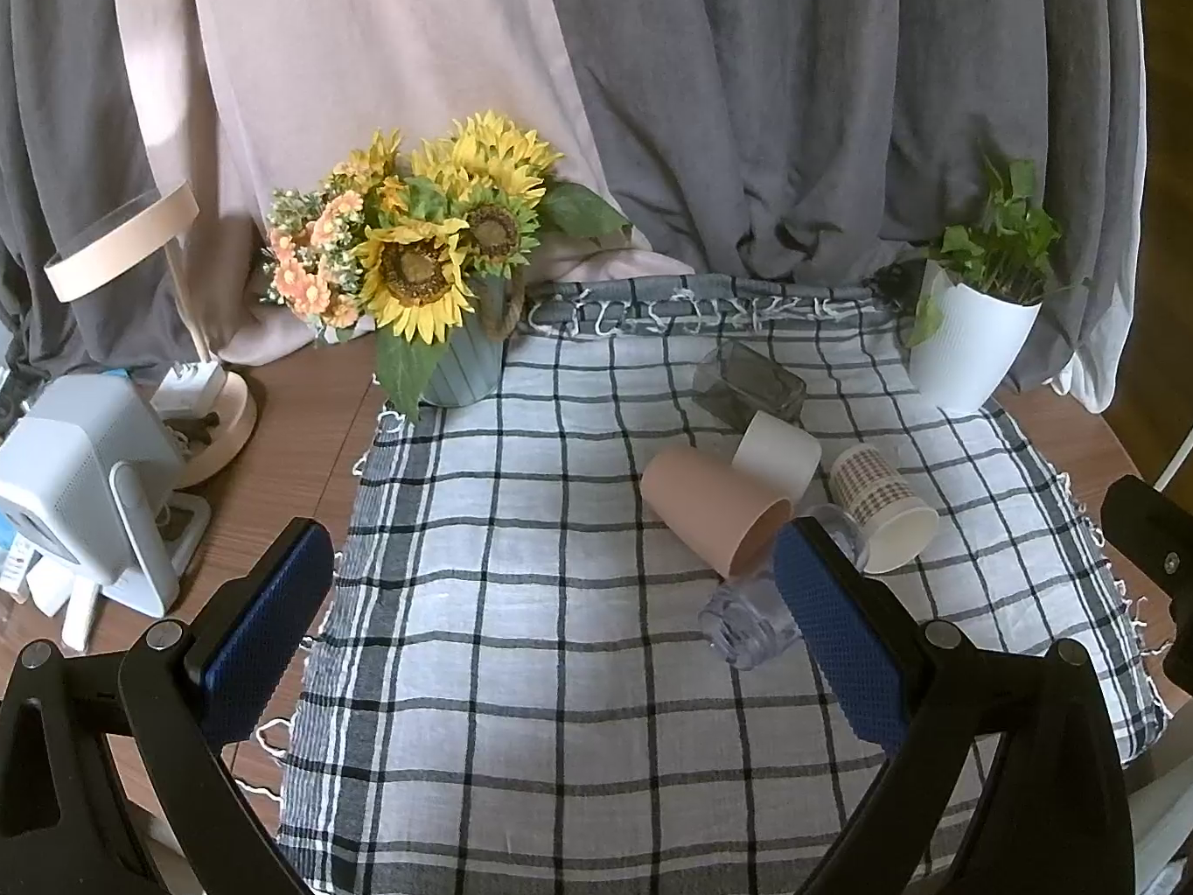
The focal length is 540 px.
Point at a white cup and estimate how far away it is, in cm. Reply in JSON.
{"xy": [775, 452], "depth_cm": 39.5}
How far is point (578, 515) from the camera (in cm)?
43.7
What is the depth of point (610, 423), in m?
0.520
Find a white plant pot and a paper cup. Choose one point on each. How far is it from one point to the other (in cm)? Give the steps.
White plant pot: pixel (964, 361), depth ~ 42.9 cm
Paper cup: pixel (722, 511), depth ~ 35.1 cm
Gap across the image ~ 31.9 cm
Depth gap = 42.9 - 35.1 = 7.8 cm
Total distance = sqrt(gap across the image**2 + depth gap**2) = sqrt(31.9**2 + 7.8**2) = 32.8 cm
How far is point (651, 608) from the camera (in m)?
0.364
